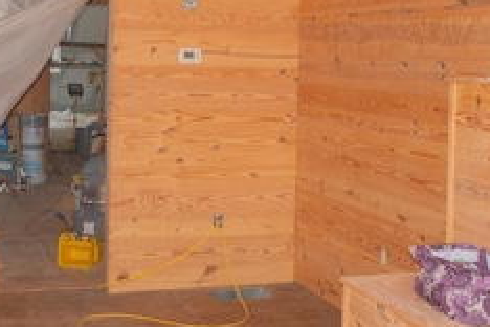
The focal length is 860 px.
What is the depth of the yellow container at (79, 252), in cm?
525.0
